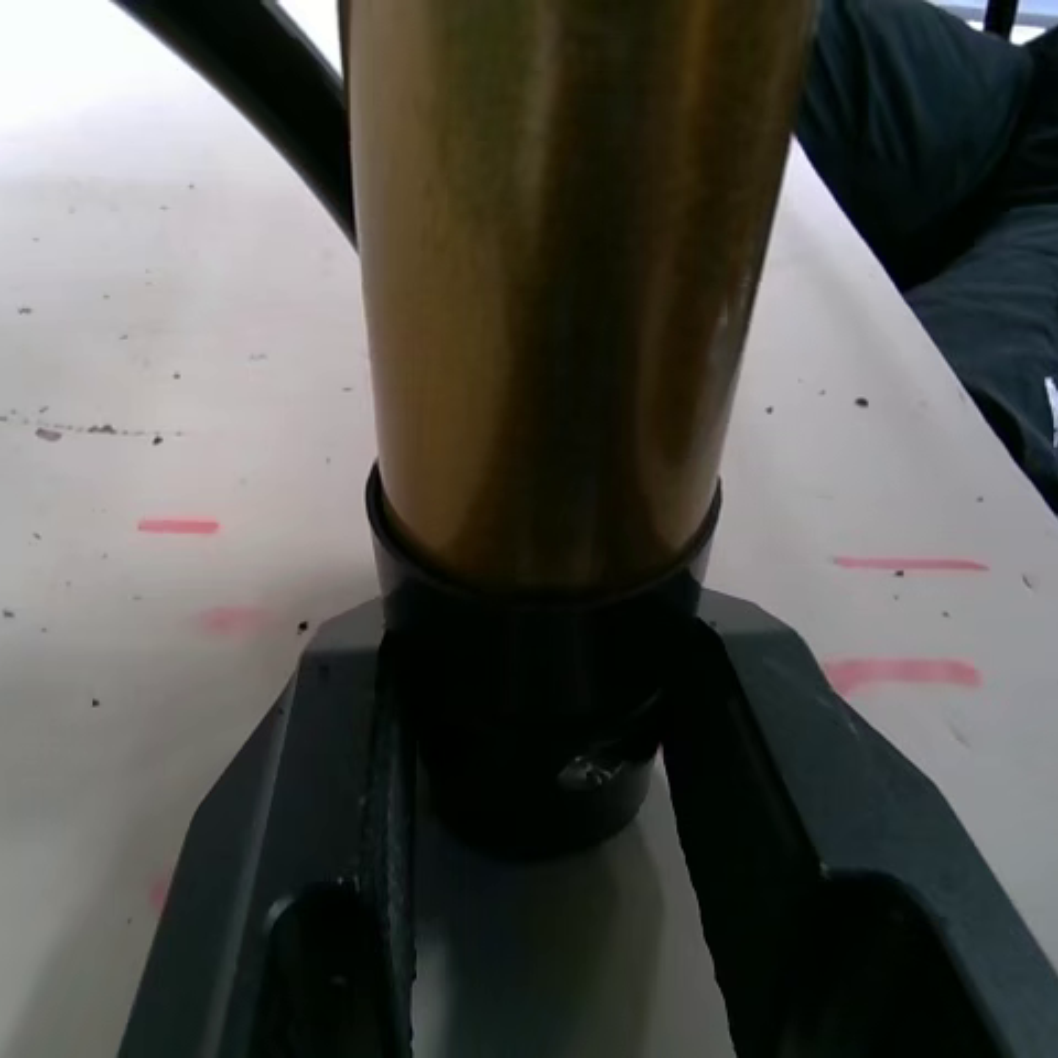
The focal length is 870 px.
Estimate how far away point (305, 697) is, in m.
0.070
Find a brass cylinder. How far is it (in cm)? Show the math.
Location: (589, 450)
Edges: (366, 296), (752, 296)
Size in the image = 752 - 366 = 386 px
Physical size: about 2.7 cm
Distance = focal length * physical size / size in the image = 870 * 2.7 / 386 = 6.1 cm
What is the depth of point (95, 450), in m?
0.137
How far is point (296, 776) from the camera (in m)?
0.063
